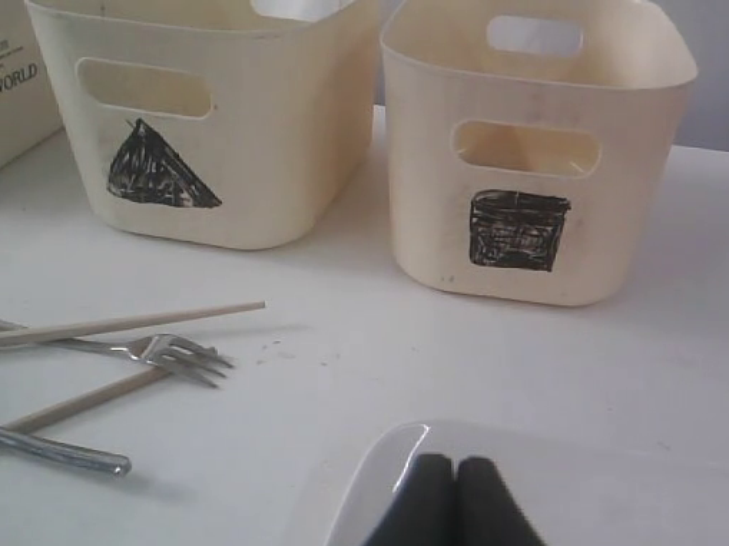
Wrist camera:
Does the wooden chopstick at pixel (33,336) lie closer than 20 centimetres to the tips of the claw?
No
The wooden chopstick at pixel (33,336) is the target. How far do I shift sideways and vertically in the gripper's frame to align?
23.2 centimetres to the left; 8.1 centimetres down
